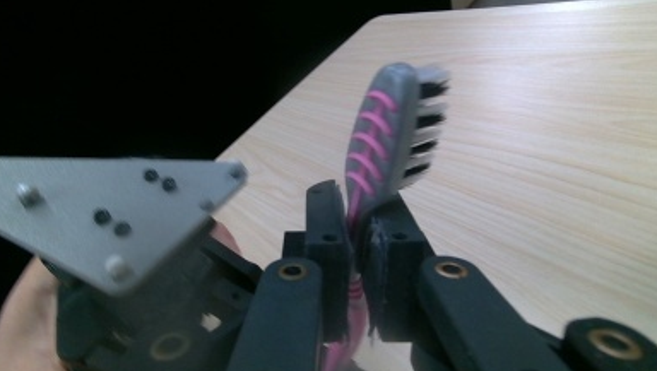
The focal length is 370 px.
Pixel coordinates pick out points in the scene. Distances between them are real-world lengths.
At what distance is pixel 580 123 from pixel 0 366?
37.9 cm

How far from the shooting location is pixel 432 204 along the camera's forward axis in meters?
0.309

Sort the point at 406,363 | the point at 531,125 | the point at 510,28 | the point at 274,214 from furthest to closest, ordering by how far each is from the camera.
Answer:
the point at 510,28, the point at 274,214, the point at 531,125, the point at 406,363

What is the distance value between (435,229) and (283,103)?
14.20 inches

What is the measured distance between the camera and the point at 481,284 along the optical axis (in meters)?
0.066

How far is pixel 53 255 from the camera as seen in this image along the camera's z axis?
0.097 meters

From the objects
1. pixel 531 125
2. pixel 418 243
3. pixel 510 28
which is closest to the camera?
pixel 418 243

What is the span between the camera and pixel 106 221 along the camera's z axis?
0.105 meters

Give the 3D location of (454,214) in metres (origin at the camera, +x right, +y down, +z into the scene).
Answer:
(0.097, 0.023, 0.292)

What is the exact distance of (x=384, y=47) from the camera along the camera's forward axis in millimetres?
547

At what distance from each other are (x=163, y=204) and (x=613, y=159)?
29.3cm

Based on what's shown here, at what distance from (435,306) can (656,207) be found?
246mm

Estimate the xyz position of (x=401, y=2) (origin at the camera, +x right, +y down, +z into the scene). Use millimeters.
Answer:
(256, -646, 1321)

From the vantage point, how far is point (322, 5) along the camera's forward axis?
1094 millimetres

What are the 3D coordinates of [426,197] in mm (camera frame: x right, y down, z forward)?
(83, 10, 316)

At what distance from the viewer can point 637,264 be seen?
0.214 meters

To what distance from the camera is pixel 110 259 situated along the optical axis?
10.1cm

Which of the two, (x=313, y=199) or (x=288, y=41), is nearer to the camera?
(x=313, y=199)

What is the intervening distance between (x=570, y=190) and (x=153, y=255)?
270mm

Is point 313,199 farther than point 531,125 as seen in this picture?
No

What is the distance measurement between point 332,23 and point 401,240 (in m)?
1.176

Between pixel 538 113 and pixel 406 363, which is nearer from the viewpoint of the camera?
pixel 406 363

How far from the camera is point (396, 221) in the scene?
0.274 ft
